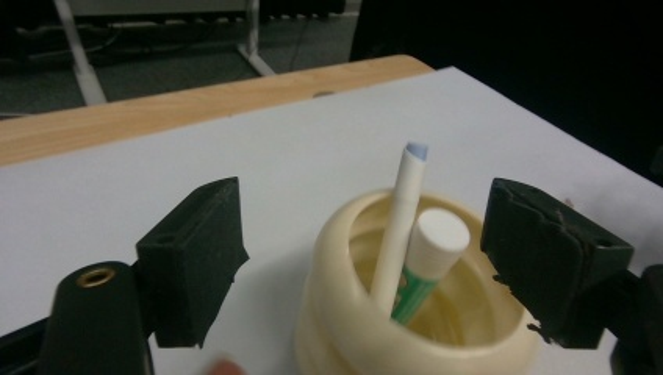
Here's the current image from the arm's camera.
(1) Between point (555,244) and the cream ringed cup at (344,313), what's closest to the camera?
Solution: Point (555,244)
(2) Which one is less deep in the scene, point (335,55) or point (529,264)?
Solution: Point (529,264)
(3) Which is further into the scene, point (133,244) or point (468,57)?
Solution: Point (468,57)
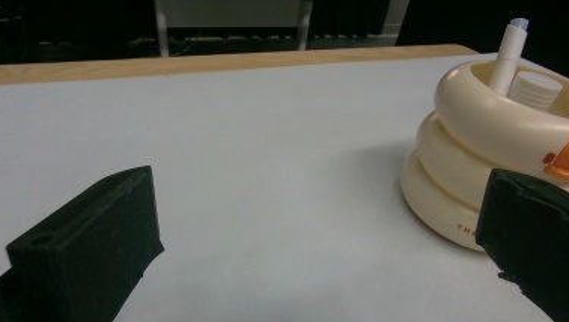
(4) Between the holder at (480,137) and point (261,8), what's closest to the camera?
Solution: The holder at (480,137)
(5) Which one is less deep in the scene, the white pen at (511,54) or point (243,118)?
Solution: The white pen at (511,54)
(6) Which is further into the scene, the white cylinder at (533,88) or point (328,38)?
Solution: Point (328,38)
